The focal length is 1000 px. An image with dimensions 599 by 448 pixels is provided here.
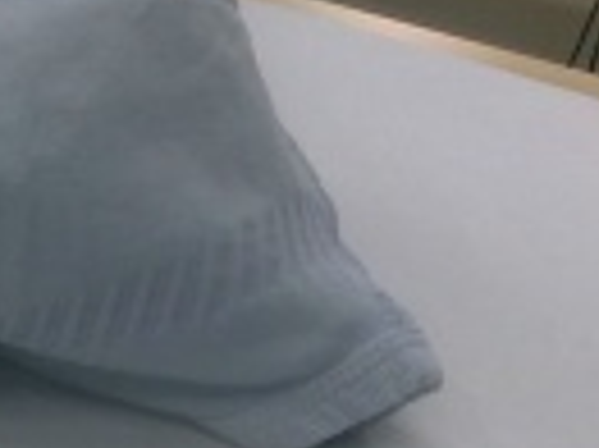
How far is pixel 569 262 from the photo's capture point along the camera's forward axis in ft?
1.062

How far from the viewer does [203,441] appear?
0.714 feet

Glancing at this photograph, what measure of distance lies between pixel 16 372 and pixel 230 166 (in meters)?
0.076

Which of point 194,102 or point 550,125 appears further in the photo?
point 550,125

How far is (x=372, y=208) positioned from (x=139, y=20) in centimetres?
16.0

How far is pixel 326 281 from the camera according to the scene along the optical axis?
0.212 m

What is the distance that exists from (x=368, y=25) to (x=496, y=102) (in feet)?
0.520

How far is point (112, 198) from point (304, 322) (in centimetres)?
4.9

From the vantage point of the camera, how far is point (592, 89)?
20.59 inches

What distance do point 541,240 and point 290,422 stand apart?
145mm

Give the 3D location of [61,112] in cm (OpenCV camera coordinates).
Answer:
(-4.5, -2.1, 18.5)

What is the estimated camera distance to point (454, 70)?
46.7 cm

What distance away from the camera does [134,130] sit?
18.9cm

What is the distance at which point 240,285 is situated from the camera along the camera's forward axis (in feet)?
0.663

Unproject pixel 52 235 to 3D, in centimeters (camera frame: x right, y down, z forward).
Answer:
(-4.7, 0.2, 18.7)

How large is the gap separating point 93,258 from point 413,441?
89 mm

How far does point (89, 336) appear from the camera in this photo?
0.200 meters

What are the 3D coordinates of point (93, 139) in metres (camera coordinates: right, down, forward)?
(-0.039, -0.016, 0.186)

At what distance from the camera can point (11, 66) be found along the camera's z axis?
0.604ft
